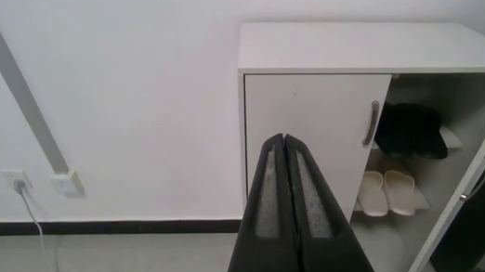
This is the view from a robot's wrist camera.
Is the white slipper narrow enough for the fingers, given they open to 5 cm? Answer yes or no. Answer: no
Is the white slipper closer to the camera than the curved metal handle? Answer closer if so, farther if not. Answer: farther
is the white slipper down or up from the curved metal handle in the frame Answer: down
Which way should someone move the curved metal handle so it appears centred left-to-right in the photo, with the camera unchanged? Answer: left
Horizontally speaking, does the white slipper need to move left or right to be in the middle of the image? Answer: left
